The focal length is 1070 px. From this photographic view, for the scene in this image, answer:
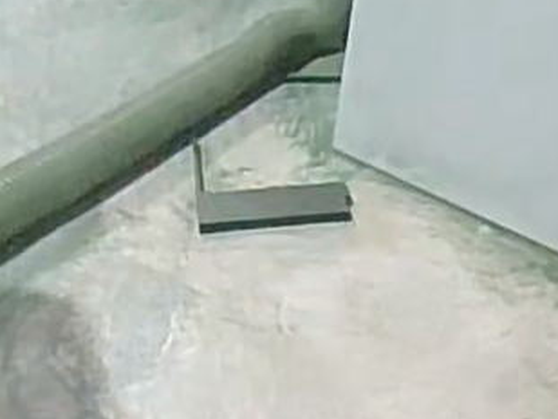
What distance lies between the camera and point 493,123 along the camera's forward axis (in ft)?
5.270

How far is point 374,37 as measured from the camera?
1673 mm

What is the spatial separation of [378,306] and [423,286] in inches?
3.08

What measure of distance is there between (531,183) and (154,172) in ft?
1.955

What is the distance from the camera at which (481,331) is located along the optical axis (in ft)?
4.344

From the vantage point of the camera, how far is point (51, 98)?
6.636 feet

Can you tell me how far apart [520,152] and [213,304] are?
519mm

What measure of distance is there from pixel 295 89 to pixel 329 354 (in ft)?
2.512

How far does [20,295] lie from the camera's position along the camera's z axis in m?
1.458

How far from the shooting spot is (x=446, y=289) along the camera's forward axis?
1403 millimetres

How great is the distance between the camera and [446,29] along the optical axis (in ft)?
5.318

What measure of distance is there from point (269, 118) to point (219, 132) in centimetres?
9.8

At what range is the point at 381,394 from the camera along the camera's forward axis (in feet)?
4.035

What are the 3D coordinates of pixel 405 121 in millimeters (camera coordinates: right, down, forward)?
(196, -134, 1678)

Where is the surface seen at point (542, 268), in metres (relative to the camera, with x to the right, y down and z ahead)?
(0.361, 0.081, 1.465)

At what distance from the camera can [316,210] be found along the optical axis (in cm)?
161.8

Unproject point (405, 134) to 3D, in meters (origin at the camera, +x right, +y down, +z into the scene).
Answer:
(0.196, -0.115, 1.682)
